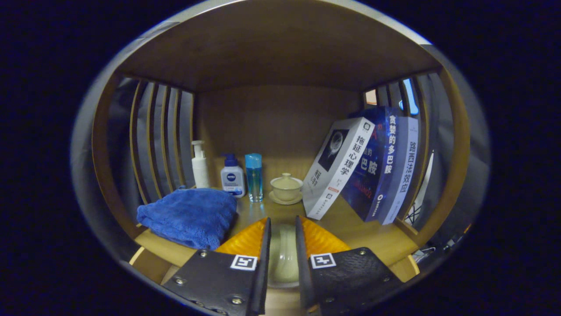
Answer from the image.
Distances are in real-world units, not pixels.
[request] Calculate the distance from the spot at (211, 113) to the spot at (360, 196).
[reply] About 19.4 inches
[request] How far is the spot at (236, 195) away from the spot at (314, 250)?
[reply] About 13.5 inches
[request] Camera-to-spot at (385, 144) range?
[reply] About 8.2 inches
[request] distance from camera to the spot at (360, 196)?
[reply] About 11.5 inches
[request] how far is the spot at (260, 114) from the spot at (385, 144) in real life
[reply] About 13.2 inches
